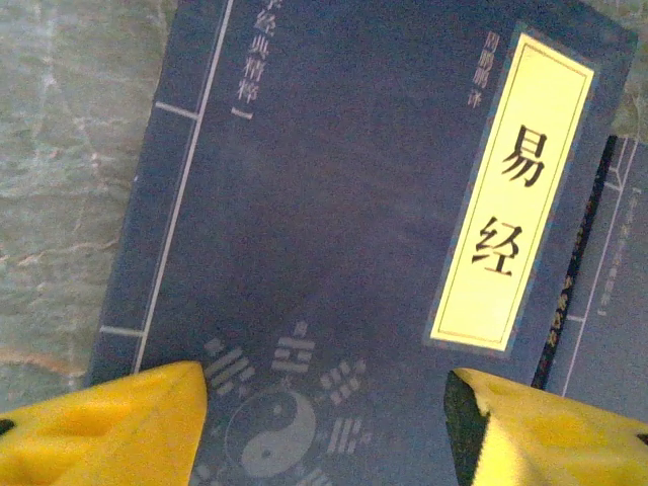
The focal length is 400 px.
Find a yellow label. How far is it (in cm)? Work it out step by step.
Position in the image: (516, 192)
Endpoints: (465, 344), (557, 52)
Apparent size = √((557 − 465)² + (344 − 52)²) = 306 px
True size ≈ 9.1 cm
Depth = focal length × true size / apparent size = 400 × 9.1 / 306 = 11.9 cm
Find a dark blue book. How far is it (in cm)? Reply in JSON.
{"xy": [344, 253], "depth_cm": 10.3}
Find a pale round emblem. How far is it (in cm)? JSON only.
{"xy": [273, 420], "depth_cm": 10.2}
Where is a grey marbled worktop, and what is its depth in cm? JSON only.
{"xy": [61, 152], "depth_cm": 8.4}
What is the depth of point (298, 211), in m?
0.096
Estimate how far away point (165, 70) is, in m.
0.081
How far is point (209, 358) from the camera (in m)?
0.093
